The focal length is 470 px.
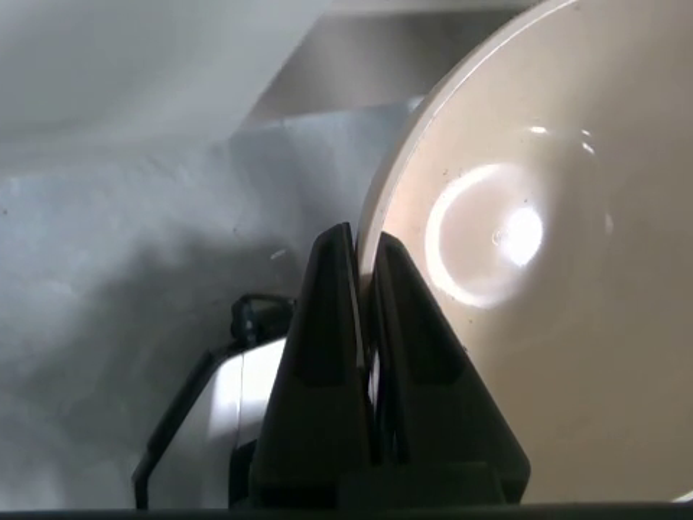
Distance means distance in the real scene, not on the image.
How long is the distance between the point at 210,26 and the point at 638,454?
10.86 inches

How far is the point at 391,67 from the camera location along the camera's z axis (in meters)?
0.69

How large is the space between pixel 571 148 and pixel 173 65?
0.816ft

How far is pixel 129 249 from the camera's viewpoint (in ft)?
2.12

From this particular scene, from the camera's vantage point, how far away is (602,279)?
0.554 ft

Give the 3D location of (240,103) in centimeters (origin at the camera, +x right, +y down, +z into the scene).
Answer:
(-10.1, -14.8, 44.0)

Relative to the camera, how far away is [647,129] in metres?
0.15

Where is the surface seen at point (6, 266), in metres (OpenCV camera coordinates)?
(-0.442, 0.008, 0.584)

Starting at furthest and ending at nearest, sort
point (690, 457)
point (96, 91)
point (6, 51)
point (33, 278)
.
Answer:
point (33, 278) > point (96, 91) > point (6, 51) > point (690, 457)

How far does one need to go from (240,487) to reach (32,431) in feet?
1.12

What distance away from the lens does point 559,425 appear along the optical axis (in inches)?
6.17

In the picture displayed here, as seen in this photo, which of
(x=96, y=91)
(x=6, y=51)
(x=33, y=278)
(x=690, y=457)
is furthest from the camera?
(x=33, y=278)

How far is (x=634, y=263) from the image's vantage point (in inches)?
6.53

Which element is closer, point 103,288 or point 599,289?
point 599,289

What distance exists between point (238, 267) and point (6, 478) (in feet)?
1.41

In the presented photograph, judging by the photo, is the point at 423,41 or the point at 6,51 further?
the point at 423,41

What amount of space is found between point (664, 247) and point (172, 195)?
0.62 m

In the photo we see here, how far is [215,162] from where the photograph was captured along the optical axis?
0.69 m

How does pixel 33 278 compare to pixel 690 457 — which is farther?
pixel 33 278

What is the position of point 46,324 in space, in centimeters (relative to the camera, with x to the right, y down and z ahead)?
(-40.6, 8.7, 61.2)

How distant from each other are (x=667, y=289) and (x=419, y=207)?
9.1 centimetres

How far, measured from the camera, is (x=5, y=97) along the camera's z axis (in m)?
0.26

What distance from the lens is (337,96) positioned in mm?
651
